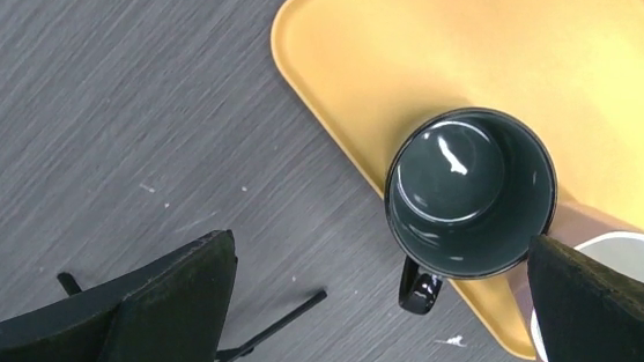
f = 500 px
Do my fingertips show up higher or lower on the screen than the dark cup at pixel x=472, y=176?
lower
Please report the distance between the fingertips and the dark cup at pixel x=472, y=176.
19.5 centimetres
